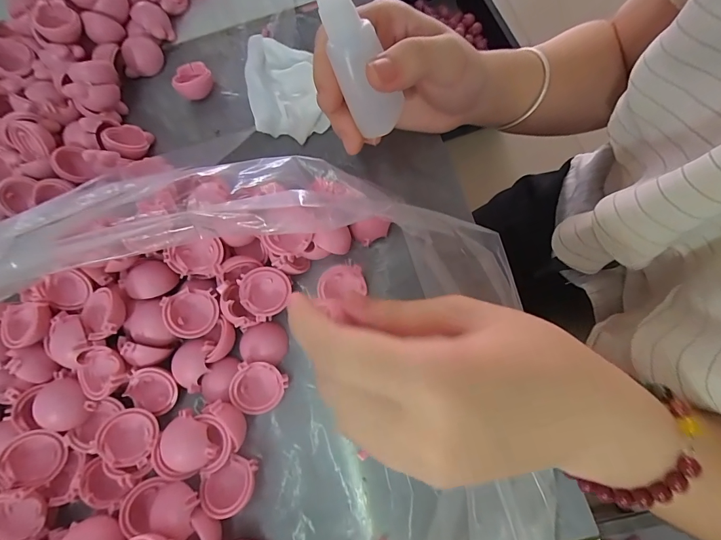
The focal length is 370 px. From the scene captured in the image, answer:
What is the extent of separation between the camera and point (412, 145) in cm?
26.0

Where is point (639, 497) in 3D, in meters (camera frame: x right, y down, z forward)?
(0.122, 0.099, 0.161)

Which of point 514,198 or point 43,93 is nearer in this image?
point 43,93

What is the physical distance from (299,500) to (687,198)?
0.261 metres

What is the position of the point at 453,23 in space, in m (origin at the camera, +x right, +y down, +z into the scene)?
(0.268, -0.709, 1.060)

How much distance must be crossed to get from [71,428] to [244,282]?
0.127m

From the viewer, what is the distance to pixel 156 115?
295mm

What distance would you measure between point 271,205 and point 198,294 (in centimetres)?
7.4

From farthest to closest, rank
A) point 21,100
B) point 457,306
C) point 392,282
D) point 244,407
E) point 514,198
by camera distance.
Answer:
point 514,198
point 21,100
point 392,282
point 244,407
point 457,306

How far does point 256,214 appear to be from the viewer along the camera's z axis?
0.187 metres

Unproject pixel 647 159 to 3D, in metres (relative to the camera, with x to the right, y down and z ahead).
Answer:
(0.187, -0.072, 0.241)

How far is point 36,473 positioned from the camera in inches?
8.10

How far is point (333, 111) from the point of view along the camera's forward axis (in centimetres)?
19.2

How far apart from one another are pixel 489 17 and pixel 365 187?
1218 mm

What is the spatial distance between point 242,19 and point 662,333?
39.5cm

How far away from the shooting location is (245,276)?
21.9 cm

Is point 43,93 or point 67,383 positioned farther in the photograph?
point 43,93

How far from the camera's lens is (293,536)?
201 mm

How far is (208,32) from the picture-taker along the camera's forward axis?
31.0 cm

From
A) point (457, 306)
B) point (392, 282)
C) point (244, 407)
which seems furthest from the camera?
point (392, 282)

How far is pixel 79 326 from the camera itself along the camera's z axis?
0.210m

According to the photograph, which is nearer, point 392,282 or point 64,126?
point 392,282

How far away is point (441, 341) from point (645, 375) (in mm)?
156
